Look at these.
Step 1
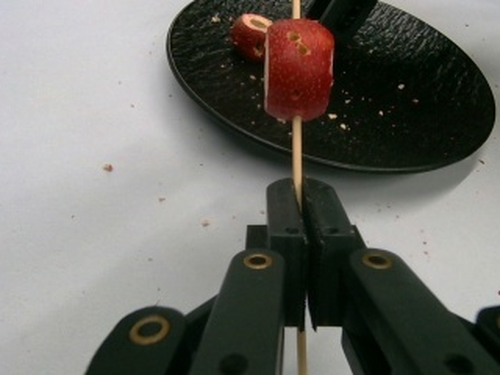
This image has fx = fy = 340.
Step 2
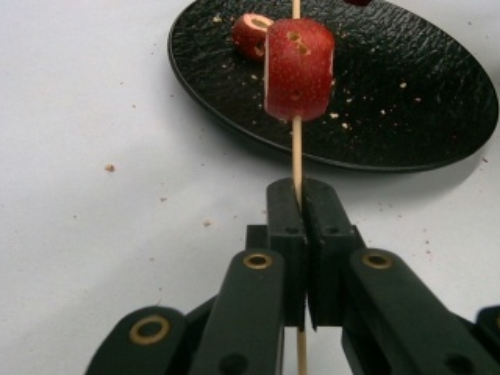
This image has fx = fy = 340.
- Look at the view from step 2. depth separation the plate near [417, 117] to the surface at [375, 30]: 2.5 in
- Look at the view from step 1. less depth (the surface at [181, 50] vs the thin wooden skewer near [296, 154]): the thin wooden skewer near [296, 154]
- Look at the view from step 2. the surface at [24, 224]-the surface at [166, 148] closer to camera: the surface at [24, 224]
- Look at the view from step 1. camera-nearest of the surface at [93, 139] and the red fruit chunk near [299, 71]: the red fruit chunk near [299, 71]
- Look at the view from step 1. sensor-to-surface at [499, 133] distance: 8.7 in
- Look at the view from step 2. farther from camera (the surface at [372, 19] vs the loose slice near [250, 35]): the surface at [372, 19]
